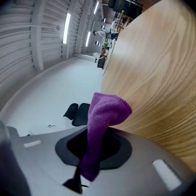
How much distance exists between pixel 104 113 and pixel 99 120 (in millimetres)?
11

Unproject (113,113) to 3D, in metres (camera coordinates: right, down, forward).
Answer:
(0.022, 0.021, 0.077)

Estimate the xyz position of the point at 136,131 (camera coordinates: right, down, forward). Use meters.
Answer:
(0.111, 0.095, 0.134)

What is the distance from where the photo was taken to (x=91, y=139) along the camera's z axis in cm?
7.5

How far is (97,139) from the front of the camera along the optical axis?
75mm

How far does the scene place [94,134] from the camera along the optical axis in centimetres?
7.4

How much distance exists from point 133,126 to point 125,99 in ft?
0.377

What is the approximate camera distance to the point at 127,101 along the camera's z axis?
0.217 meters

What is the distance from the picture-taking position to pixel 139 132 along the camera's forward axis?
128 millimetres

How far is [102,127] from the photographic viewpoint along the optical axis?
0.074m

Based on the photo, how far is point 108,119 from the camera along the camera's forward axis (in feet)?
0.246

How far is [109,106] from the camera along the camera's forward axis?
0.075m

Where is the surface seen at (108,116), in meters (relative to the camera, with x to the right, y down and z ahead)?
(0.014, 0.024, 0.075)

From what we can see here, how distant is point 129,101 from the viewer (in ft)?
0.686
